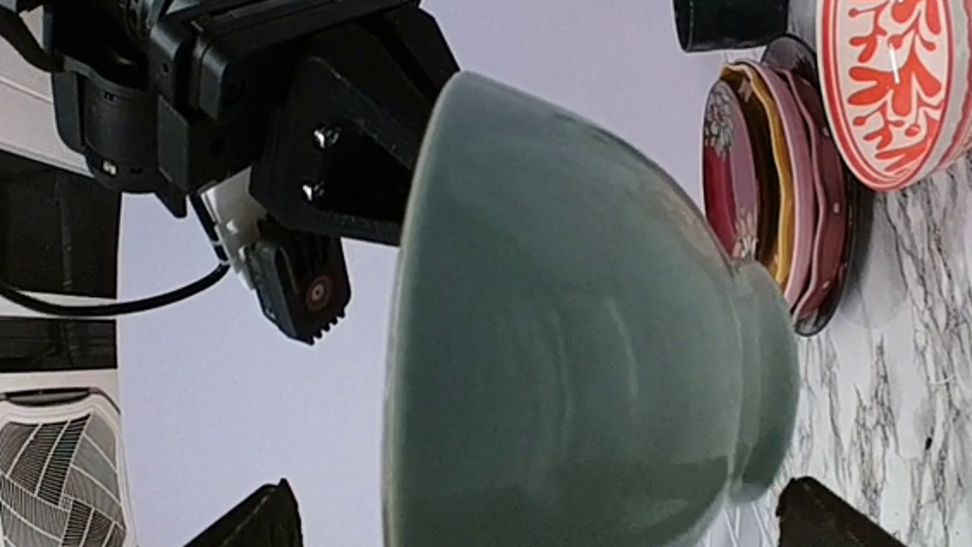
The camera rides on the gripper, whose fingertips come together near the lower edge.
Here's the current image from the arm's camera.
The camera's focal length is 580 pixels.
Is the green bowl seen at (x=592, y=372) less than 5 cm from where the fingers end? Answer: yep
